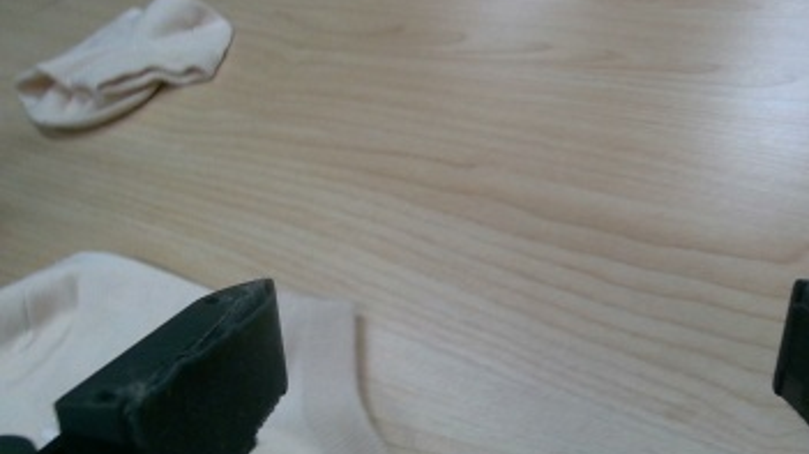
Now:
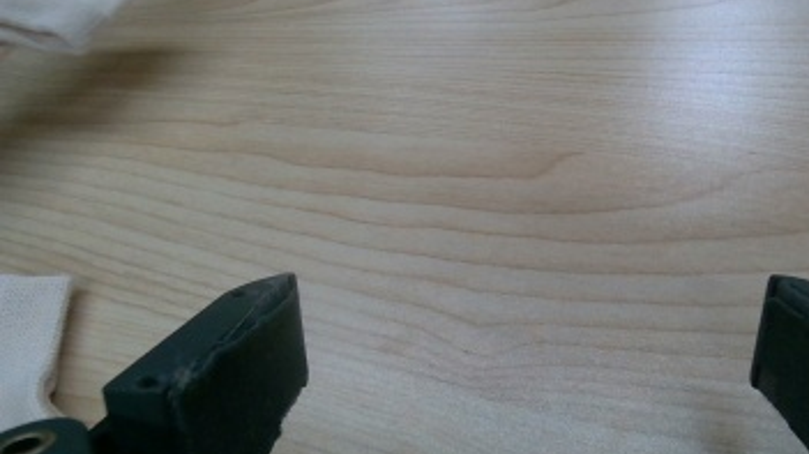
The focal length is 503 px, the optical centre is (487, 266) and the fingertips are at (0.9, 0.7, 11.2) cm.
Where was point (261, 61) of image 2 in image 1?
[483, 105]
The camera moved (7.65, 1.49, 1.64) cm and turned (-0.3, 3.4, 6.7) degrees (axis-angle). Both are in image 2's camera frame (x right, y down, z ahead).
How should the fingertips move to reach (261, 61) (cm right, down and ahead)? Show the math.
Same point in image 1: (483, 105)
Lens distortion: small
With the camera's turn undone = (483, 105) rotated by (0.3, -3.4, -6.7) degrees = (434, 105)
Parallax in x = 434 - 261 = 173 px
Pixels from centre = 434 - 487 = -53 px
Depth = (focal length * move right - pixels from centre * move ahead) / parallax = (503 * 7.65 - (-53) * 1.64) / 173 = (3847.95 - (-86.92)) / 173 = 3934.87 / 173 = 22.7 cm
Right of the camera = (x - centre x) * depth / focal length = (261 - 487) * 22.7 / 503 = -10.2 cm
Down from the camera = (y - centre y) * depth / focal length = (61 - 266) * 22.7 / 503 = -9.3 cm
Offset = (right, down, depth) - fingertips = (-10.2, -9.3, 22.7) - (0.9, 0.7, 11.2) = (-11.1, -10.0, 11.5) cm
Between the fingers? no
